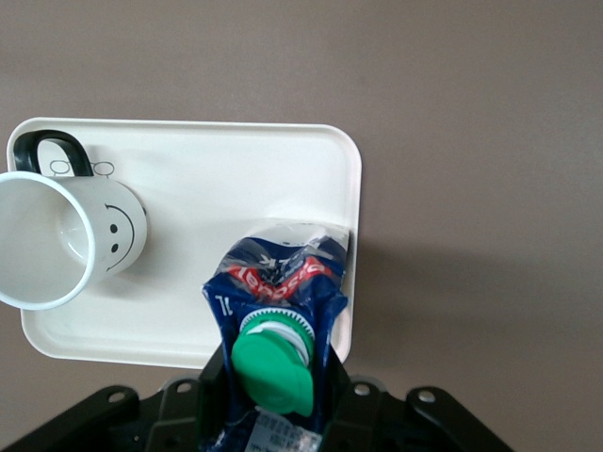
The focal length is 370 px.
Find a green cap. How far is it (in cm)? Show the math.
Location: (273, 350)
Edges: (272, 308), (272, 411)
Size in pixels = 411 − 308 = 103 px
True size ≈ 3.7 cm
Depth = focal length × true size ÷ size in pixels = 370 × 3.7 ÷ 103 = 13.3 cm
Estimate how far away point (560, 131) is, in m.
0.298
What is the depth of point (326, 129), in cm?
30.2
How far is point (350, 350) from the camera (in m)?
0.336
